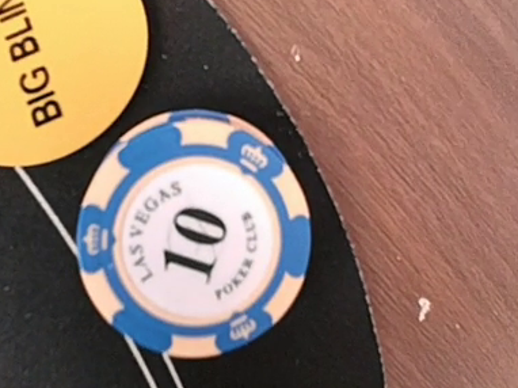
Before the grasp: does the chip @ (195,227) fit within a 0.7 inches grip aperture?
A. Yes
B. No
B
Work out how far the chip @ (195,227) is from the camera's viewpoint.
A. 1 inch
B. 3 inches
C. 2 inches
B
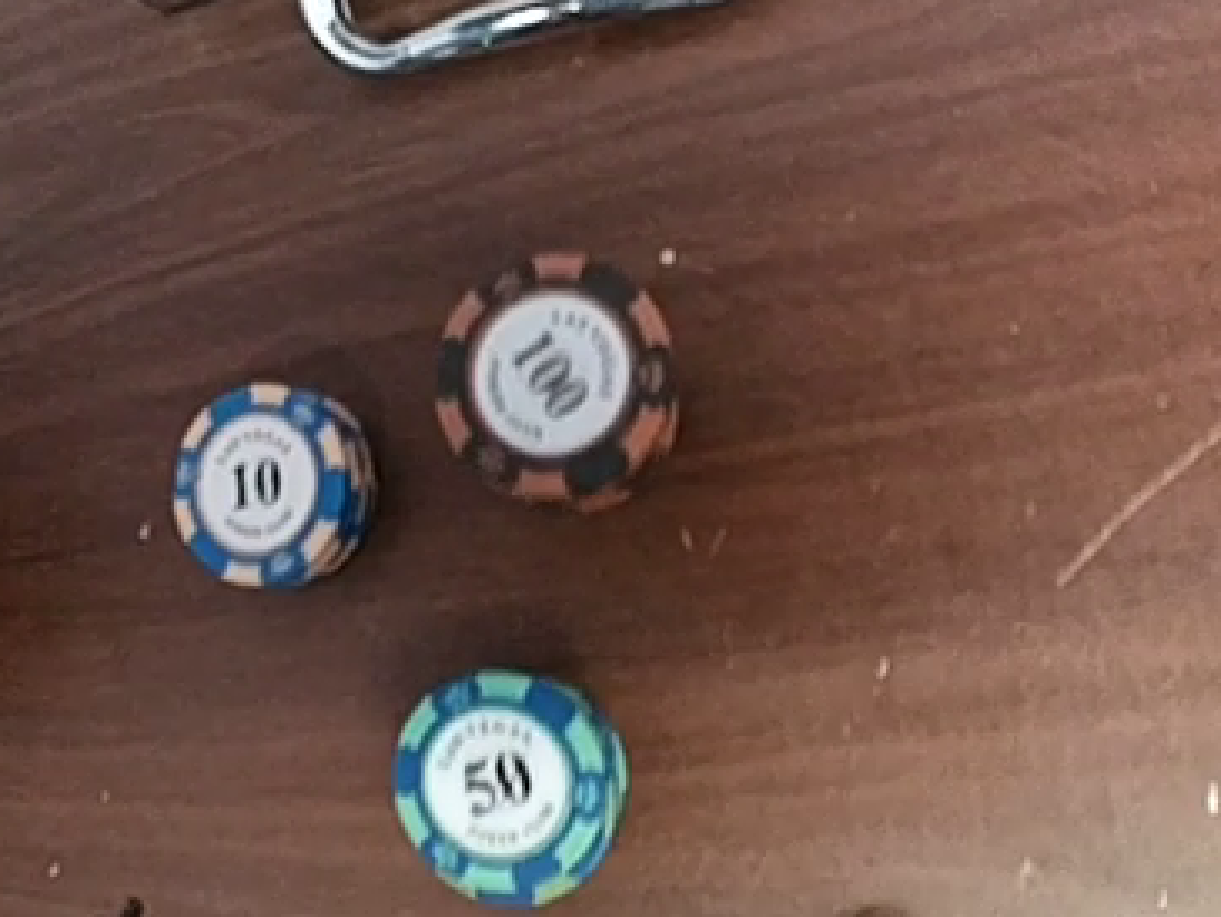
Work out how far the chip @ (506,764) is from the camera's viewpoint.
A. 8 inches
B. 4 inches
A
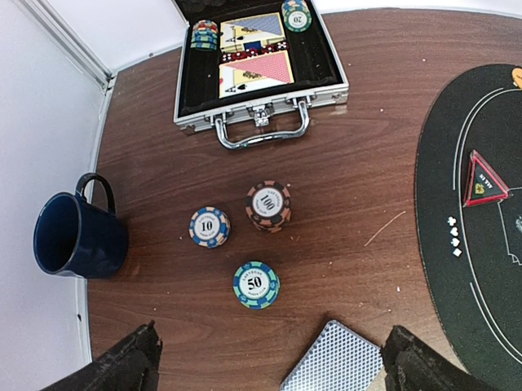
Work out how far the red triangle marker @ (486,187) is from the camera's viewpoint.
A. 5 inches
B. 9 inches
B
